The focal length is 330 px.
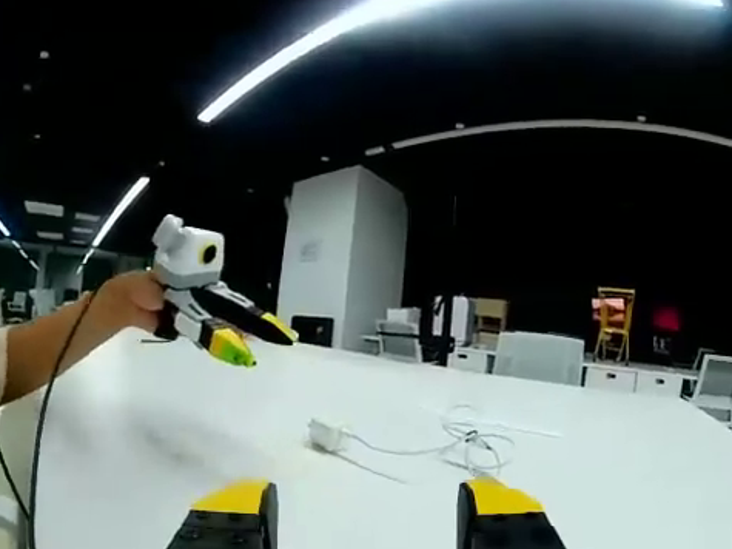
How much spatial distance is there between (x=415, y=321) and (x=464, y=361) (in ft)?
2.158

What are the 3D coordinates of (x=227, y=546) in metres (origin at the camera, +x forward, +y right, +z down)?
(0.053, -0.034, 0.064)

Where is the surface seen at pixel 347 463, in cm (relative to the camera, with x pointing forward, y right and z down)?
(30.3, -2.0, 19.8)

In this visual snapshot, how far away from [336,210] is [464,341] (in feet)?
5.981

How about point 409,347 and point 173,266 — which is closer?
point 173,266

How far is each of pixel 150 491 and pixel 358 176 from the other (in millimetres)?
3331

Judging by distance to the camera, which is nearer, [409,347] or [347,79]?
[347,79]

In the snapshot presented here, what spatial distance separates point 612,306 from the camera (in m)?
2.211

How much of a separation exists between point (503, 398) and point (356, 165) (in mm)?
3061

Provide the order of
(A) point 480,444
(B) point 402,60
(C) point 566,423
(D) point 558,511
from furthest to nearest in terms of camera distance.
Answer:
(B) point 402,60
(C) point 566,423
(A) point 480,444
(D) point 558,511

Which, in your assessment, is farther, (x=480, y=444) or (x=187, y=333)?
(x=480, y=444)

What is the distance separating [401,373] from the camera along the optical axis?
963mm

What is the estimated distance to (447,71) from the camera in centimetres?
207.3

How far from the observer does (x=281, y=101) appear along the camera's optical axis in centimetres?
256.0

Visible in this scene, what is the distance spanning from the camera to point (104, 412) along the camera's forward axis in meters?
0.301

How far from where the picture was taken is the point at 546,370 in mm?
1340

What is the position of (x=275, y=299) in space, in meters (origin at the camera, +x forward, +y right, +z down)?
(3.790, -1.084, 0.288)

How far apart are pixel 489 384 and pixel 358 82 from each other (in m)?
2.409

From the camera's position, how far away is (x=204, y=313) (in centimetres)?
31.6

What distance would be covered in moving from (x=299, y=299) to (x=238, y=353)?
10.343 feet

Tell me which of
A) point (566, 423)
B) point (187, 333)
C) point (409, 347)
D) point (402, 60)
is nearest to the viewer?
point (187, 333)

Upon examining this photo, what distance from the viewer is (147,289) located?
0.320 m

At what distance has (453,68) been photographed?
2030 mm
